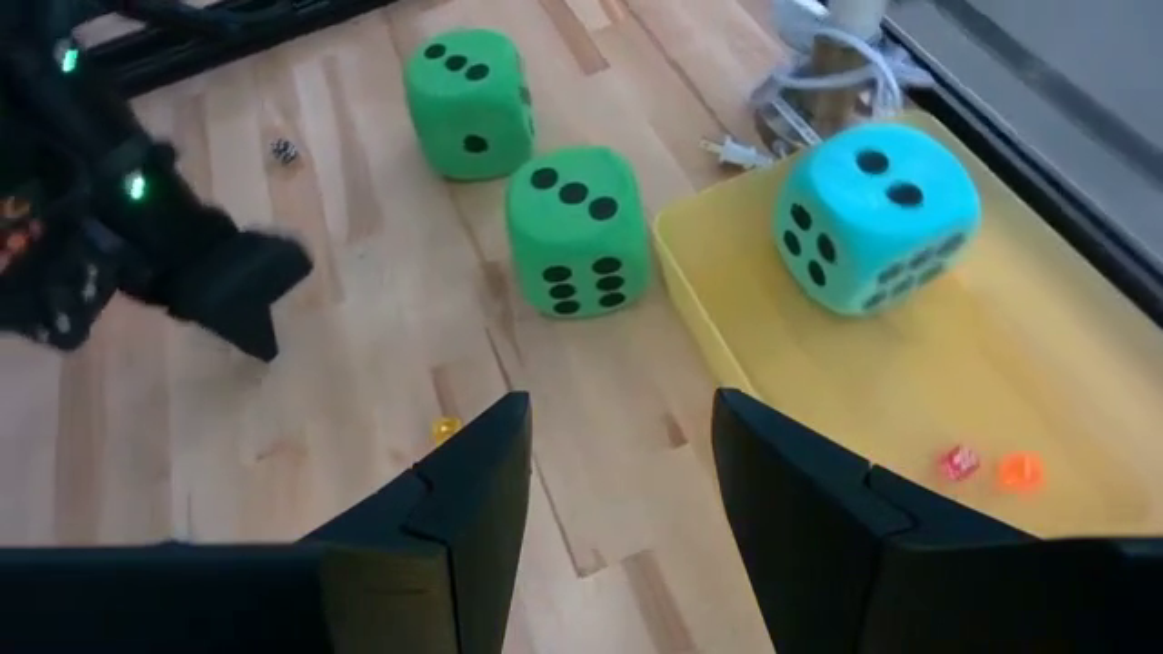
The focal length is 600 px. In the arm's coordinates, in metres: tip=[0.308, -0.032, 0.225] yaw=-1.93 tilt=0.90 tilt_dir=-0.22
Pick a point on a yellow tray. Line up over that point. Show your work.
Yellow tray: pixel (873, 389)
Where the gripper would land: (677, 585)
Offset right in the picture ≈ 0.123 m
Offset up in the picture ≈ 0.105 m
Picture right, in the arm's axes = (cos(yaw), sin(yaw)) = (cos(-1.93), sin(-1.93)) = (-0.352, -0.936)
Picture up, in the arm's axes = (-sin(yaw), cos(yaw)) = (0.936, -0.352)
Move = offset right · picture right + offset up · picture up = 0.123 · (-0.352, -0.936) + 0.105 · (0.936, -0.352) = (0.055, -0.152) m
Goal = tip + move = (0.308, -0.032) + (0.055, -0.152) = (0.363, -0.184) m
Distance to move = √(0.055² + (-0.152)²) = 0.162 m
Lined up before moving (within 0.02 m)? 0.162 ≥ 0.02, so no
